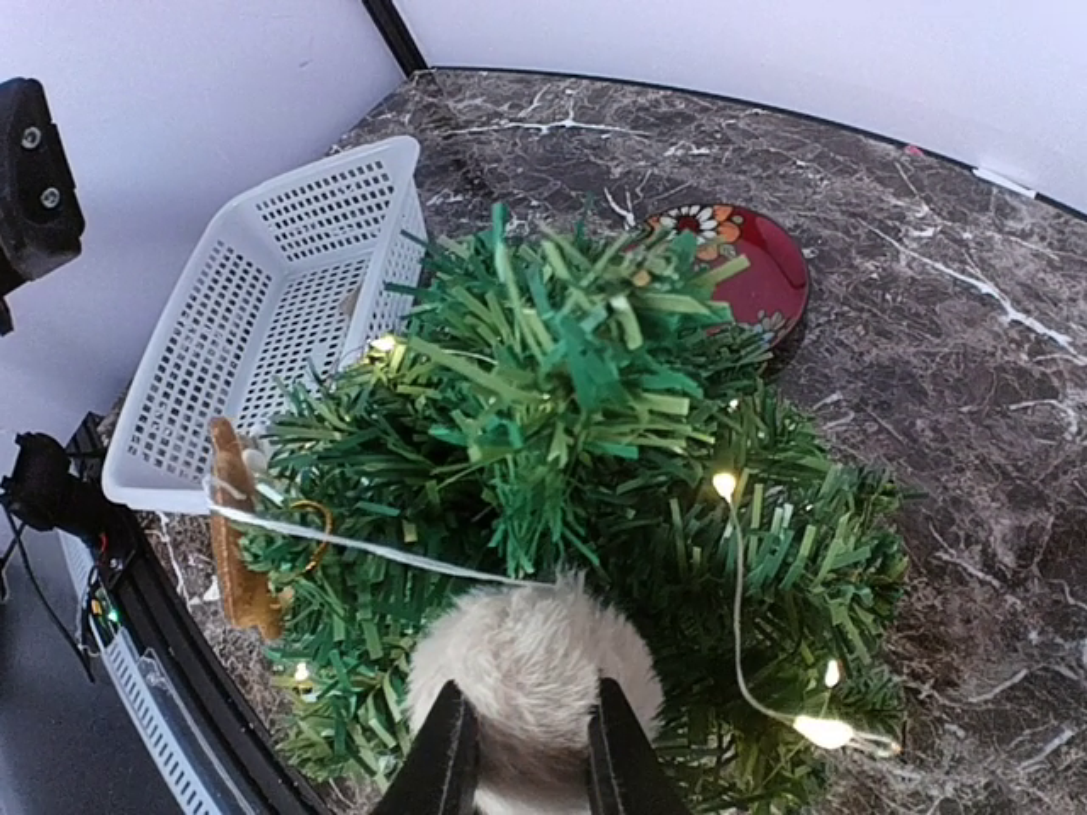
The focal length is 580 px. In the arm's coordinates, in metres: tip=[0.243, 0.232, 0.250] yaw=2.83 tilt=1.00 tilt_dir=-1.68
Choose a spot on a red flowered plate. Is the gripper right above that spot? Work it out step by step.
Red flowered plate: at (768, 292)
Spot straight below the gripper: (529, 703)
Error right in the image ≈ 0.105 m
Error up in the image ≈ 0.265 m
Image right, in the arm's axes = (cos(yaw), sin(yaw)) = (cos(2.83), sin(2.83)) = (-0.952, 0.307)
Image up, in the arm's axes = (-sin(yaw), cos(yaw)) = (-0.307, -0.952)
Move = error right × image right + error up × image up = 0.105 × (-0.952, 0.307) + 0.265 × (-0.307, -0.952) = (-0.181, -0.220) m
Target = tip + move = (0.243, 0.232) + (-0.181, -0.220) = (0.062, 0.012) m
Length of the move = √((-0.181)² + (-0.220)²) = 0.285 m
Lined up (within 0.02 m)? 0.285 ≥ 0.02, so no
